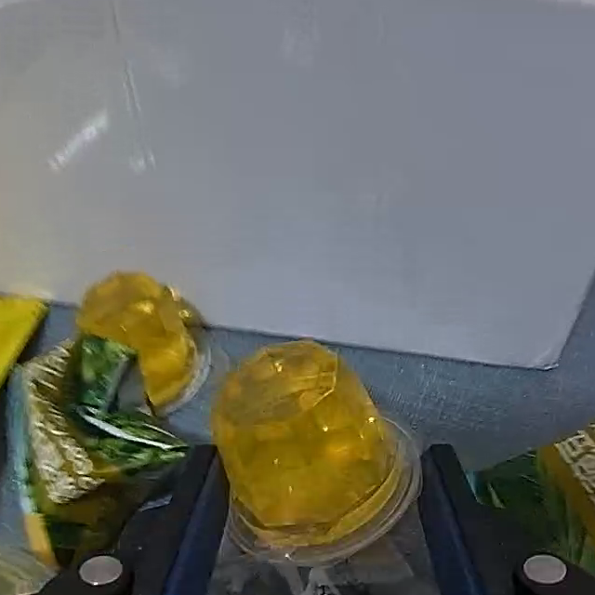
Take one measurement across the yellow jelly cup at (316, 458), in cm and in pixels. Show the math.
Real size ≈ 4.5 cm
Opposite edges: (295, 341), (335, 561)
Apparent size = √((335 - 295)² + (561 - 341)²) = 224 px
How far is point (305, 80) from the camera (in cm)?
12.2
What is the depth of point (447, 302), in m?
0.165
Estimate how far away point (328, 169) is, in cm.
13.9
